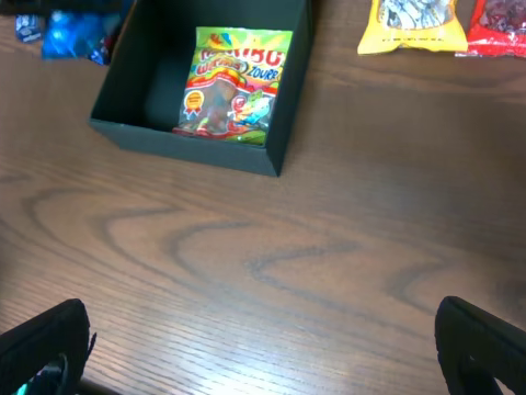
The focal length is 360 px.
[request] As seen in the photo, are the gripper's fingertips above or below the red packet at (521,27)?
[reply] below
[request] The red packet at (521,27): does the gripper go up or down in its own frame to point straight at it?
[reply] up
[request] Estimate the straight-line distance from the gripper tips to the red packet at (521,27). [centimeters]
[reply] 43.5 centimeters
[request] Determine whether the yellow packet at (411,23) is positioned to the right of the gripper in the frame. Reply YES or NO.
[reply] YES
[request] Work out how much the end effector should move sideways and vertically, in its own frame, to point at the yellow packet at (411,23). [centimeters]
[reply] right by 16.8 centimeters, then up by 8.2 centimeters
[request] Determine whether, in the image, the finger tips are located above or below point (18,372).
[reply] above
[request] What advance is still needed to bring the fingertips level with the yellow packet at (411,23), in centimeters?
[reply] 36.0 centimeters
